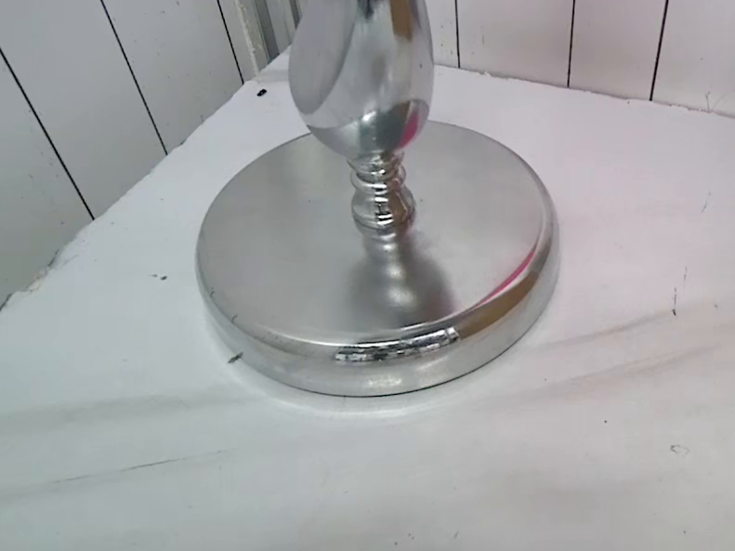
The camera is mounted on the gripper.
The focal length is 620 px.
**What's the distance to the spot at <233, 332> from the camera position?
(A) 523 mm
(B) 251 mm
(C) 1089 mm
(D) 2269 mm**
(B) 251 mm

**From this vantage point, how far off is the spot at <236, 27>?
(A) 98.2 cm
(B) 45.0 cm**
(B) 45.0 cm

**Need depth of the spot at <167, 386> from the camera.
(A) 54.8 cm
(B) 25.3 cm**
(B) 25.3 cm

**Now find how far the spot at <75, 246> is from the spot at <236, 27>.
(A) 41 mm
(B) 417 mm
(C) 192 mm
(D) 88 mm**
(C) 192 mm

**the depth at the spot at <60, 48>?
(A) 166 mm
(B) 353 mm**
(B) 353 mm

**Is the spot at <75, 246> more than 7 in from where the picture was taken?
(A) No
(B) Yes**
(B) Yes

